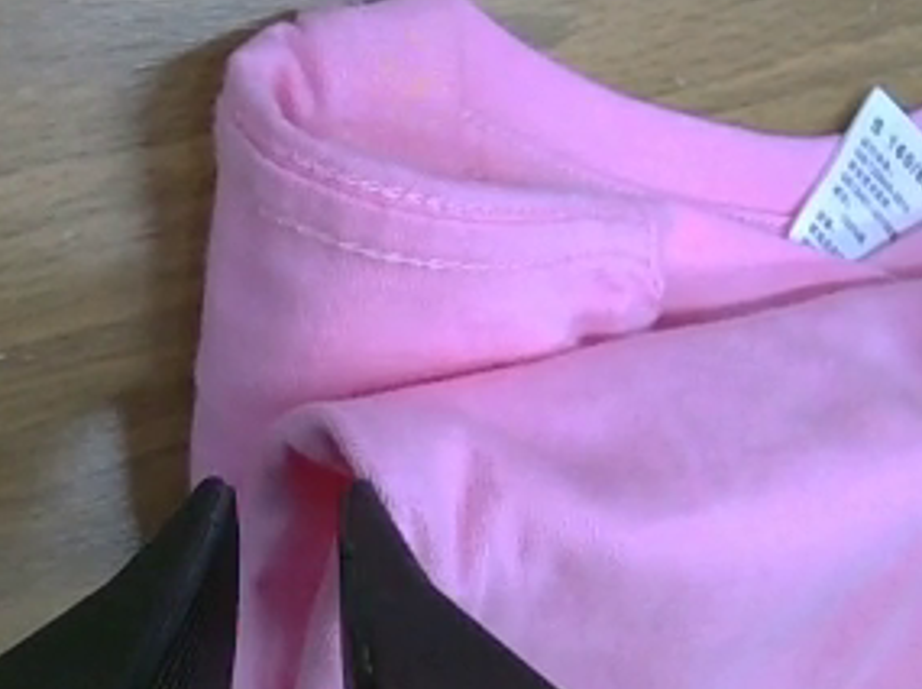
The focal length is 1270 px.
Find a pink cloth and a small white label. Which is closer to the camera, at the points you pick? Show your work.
Pink cloth: pixel (761, 483), depth ~ 17.8 cm
Small white label: pixel (891, 182), depth ~ 23.1 cm
Compare the depths: 17.8 < 23.1
Closer to the camera: pink cloth
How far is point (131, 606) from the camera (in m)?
0.103
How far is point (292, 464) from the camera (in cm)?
17.0
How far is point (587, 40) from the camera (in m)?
0.203
